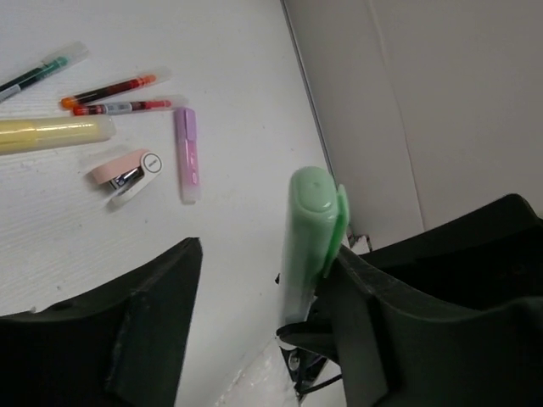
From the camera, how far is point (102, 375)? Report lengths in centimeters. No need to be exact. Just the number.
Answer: 7
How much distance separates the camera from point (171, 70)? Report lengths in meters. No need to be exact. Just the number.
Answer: 0.42
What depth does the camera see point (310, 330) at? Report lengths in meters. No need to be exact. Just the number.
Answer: 0.15
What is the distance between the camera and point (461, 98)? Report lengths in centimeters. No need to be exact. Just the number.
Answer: 61
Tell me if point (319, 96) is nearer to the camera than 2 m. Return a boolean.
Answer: true
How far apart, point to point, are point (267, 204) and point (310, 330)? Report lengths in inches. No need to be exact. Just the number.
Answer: 16
